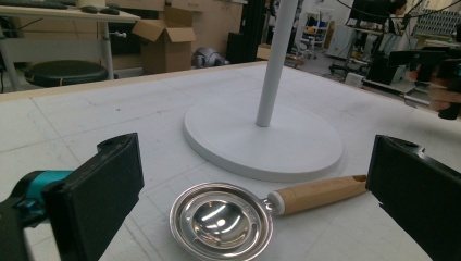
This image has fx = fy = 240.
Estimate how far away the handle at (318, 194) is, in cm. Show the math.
Physical size ≈ 1.9 cm
Endpoints: (315, 182), (321, 204)
Size in the image = √((321 − 315)² + (204 − 182)²) = 23 px
Distance from the camera = focal length × physical size ÷ size in the image = 240 × 1.9 ÷ 23 = 19.8 cm
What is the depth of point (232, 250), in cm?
15.8
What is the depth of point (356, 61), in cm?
387.2
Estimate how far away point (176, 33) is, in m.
2.117
